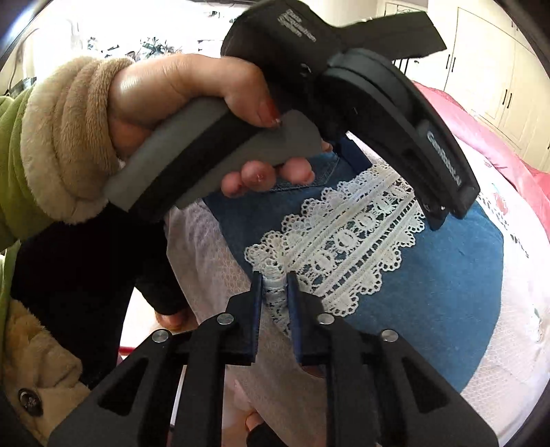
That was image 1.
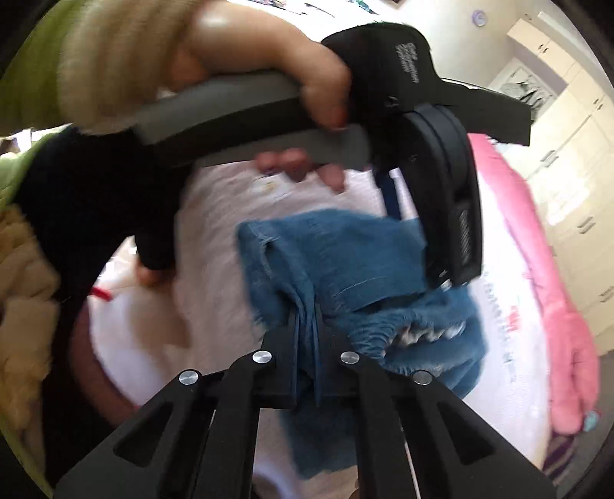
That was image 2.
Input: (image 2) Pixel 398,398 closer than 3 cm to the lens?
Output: No
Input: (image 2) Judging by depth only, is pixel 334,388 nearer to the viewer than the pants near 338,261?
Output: Yes
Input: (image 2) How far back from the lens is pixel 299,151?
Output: 9.8 cm
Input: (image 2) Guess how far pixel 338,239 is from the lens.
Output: 15.2 cm
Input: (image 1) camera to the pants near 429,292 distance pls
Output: 10.2 cm
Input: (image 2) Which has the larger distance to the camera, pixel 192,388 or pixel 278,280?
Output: Pixel 278,280
